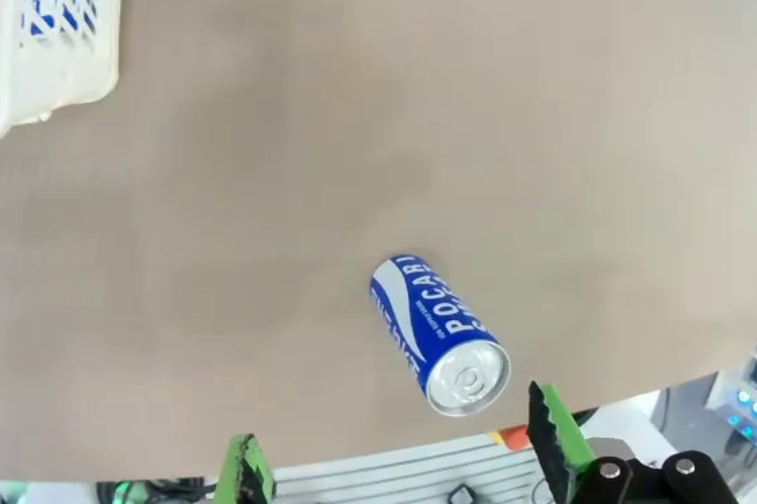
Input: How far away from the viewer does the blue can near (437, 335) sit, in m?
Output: About 0.274 m.
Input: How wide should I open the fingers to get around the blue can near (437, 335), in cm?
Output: Somewhere near 4.6 cm.
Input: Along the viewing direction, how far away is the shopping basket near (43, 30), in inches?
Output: Estimated at 5.5 in.
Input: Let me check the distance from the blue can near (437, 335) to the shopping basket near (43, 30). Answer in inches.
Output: That's roughly 9.8 in.
